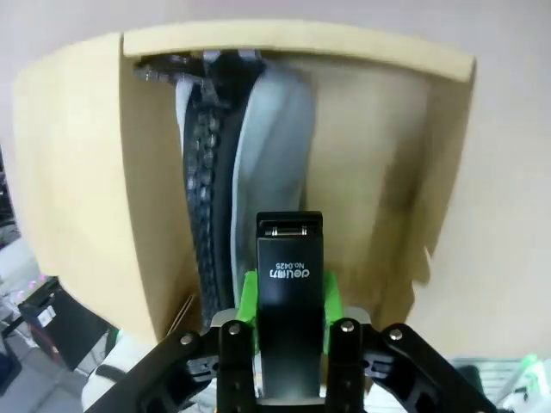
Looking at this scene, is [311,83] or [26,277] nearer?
[311,83]

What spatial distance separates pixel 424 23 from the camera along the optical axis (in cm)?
17.6

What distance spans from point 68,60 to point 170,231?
0.156 metres

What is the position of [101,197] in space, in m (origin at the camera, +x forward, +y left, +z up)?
(0.195, 0.124, 0.010)

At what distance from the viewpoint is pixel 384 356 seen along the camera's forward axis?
9.7cm

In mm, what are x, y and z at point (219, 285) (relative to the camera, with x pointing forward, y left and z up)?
(162, 30, -39)

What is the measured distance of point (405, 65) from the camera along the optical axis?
0.121 meters

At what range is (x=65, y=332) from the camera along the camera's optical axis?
1.512 meters

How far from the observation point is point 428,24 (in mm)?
176

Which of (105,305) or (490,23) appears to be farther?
(105,305)

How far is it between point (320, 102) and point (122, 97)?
0.446ft

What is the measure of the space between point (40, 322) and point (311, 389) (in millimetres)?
1906

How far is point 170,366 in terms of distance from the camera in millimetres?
88

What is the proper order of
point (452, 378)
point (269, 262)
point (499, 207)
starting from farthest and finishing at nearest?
point (499, 207)
point (269, 262)
point (452, 378)

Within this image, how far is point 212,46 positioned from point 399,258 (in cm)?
19.9

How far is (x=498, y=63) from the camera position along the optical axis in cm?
17.1

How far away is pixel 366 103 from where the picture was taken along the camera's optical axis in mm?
210
